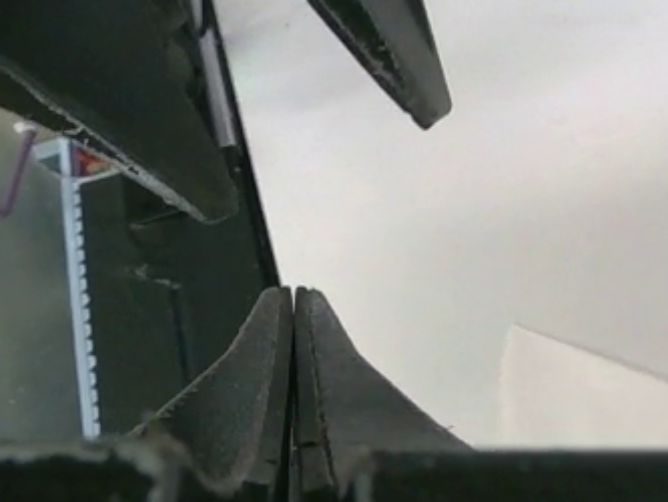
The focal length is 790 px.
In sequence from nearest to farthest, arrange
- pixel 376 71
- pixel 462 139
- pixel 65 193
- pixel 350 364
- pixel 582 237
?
pixel 350 364 → pixel 376 71 → pixel 582 237 → pixel 462 139 → pixel 65 193

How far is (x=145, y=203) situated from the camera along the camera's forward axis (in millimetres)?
531

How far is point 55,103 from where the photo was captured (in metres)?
0.15

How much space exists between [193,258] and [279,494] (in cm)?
44.5

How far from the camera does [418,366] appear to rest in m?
0.46

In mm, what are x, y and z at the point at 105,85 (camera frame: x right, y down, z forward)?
(-48, -35, 162)

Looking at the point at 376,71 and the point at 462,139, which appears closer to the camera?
the point at 376,71

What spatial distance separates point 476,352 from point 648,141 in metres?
0.17

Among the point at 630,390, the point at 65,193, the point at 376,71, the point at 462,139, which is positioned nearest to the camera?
the point at 376,71

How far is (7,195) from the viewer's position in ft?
1.83

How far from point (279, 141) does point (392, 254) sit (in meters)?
0.12

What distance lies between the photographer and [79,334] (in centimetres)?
50.8

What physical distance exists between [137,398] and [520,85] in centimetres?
31.8

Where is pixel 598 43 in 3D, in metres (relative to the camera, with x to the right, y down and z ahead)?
(0.174, -0.137, 0.518)

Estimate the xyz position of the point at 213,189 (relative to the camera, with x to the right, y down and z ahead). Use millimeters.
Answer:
(-28, -14, 183)

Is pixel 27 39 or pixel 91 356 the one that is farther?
pixel 91 356

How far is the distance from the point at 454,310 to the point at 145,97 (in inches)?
12.89

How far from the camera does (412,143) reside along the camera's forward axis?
0.52 metres

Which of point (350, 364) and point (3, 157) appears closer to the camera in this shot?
point (350, 364)

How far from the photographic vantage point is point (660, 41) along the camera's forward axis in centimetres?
51.0

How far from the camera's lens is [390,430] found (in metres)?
0.08

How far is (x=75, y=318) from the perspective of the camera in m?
0.51

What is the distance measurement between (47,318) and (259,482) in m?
0.49
